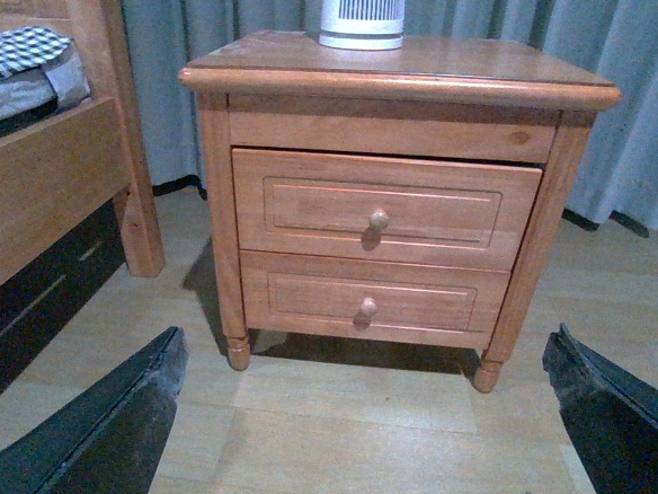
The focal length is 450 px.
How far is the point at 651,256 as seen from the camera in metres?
1.102

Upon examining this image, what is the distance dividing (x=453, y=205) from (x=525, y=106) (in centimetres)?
13.2

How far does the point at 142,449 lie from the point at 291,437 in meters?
0.609

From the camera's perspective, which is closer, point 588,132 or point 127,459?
point 127,459

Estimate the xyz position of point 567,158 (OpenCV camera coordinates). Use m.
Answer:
(0.264, -0.098, 0.500)

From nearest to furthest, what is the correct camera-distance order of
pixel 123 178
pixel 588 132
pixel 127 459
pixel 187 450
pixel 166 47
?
pixel 127 459, pixel 588 132, pixel 187 450, pixel 123 178, pixel 166 47

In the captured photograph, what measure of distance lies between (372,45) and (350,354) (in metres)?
0.496

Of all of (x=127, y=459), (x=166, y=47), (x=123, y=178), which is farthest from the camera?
(x=166, y=47)

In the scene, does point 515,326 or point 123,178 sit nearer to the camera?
point 515,326

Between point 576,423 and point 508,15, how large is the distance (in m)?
1.027

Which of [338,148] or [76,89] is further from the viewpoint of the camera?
[76,89]

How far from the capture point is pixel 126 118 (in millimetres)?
776

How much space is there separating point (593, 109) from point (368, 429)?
19.66 inches

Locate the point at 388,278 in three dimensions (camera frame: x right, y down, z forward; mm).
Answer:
(79, 42, 603)

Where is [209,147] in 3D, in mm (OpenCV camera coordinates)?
(-140, -116, 524)

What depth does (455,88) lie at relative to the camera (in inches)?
18.07

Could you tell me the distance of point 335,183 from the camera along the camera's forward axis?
1.761ft

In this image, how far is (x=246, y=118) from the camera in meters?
0.502

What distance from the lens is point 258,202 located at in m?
0.556

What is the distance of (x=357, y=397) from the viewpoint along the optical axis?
706 mm

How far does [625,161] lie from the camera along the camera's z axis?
1110 mm

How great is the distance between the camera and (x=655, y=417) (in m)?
0.072

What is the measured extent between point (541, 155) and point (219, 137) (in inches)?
14.33
